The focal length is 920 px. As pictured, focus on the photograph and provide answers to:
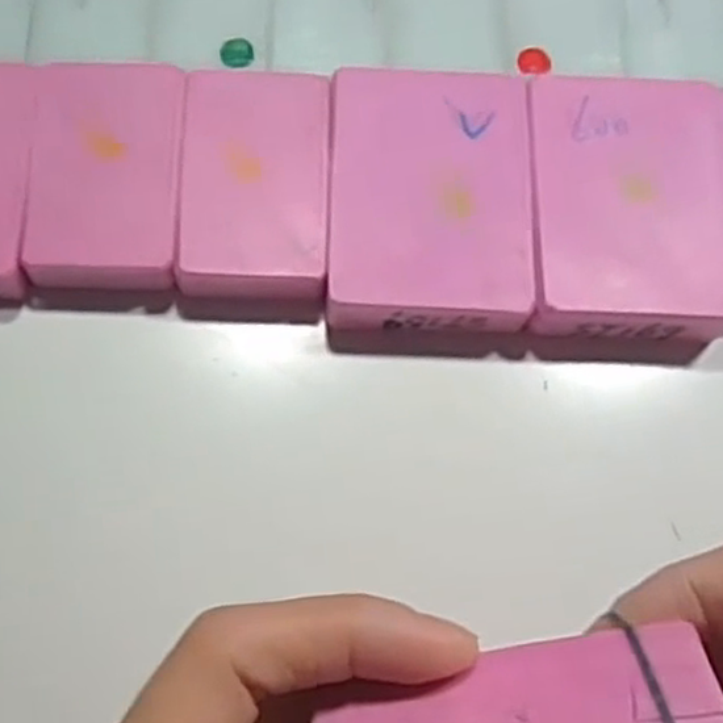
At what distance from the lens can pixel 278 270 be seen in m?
0.259

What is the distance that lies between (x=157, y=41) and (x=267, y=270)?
0.298ft

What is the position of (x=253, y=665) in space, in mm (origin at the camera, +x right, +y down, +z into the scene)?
(-18, 49, 147)

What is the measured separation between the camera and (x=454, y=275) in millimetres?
262

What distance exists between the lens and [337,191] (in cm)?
26.5

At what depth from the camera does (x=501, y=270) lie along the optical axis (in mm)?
263

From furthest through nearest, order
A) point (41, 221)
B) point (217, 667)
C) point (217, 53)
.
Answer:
point (217, 53) > point (41, 221) > point (217, 667)

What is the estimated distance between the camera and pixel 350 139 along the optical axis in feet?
0.887

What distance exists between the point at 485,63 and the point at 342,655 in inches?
8.31

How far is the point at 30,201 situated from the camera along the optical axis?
25.6 centimetres

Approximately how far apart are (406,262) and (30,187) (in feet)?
0.361

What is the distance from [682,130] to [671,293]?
0.172 ft

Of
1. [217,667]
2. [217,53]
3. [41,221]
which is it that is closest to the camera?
[217,667]

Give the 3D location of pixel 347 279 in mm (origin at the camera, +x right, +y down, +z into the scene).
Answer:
(-5, -23, 258)

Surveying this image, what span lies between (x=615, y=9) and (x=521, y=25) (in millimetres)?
31

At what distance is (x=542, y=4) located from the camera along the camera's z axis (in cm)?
30.6

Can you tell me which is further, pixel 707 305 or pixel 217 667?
pixel 707 305

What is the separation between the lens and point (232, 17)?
0.966 feet

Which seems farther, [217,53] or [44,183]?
[217,53]

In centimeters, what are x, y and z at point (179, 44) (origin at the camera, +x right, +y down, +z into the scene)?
(-5.9, -10.2, 29.0)

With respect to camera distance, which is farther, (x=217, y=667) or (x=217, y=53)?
(x=217, y=53)

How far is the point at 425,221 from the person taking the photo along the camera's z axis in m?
0.266
